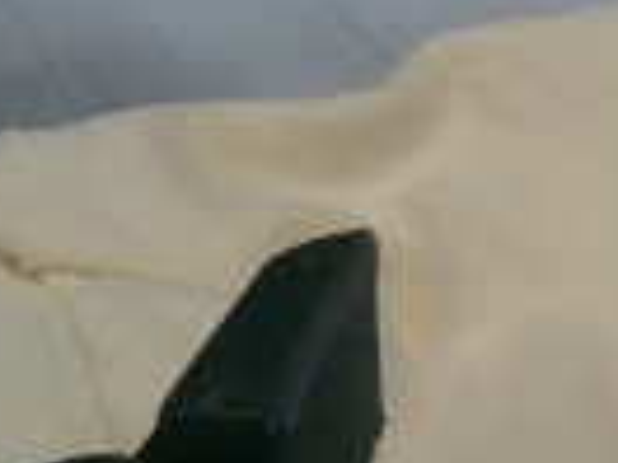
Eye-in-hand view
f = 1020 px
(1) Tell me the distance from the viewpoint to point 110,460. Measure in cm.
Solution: 7.2 cm
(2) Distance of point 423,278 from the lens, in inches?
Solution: 6.8 in
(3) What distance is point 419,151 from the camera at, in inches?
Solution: 7.7 in
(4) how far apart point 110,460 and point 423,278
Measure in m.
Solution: 0.105 m
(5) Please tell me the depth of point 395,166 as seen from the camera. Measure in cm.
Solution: 19.2 cm
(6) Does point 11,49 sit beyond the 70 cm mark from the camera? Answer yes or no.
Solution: no
